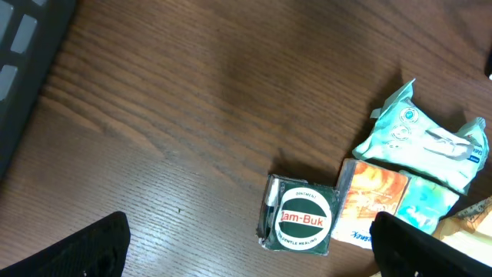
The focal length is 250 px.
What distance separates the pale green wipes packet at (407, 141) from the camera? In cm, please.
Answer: 21.2 cm
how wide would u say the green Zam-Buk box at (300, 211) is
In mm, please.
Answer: 65 mm
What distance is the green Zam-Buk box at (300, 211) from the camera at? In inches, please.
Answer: 8.4 in
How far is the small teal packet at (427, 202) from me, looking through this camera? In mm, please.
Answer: 218 mm
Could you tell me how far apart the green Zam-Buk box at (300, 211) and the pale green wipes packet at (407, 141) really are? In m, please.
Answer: 0.109 m
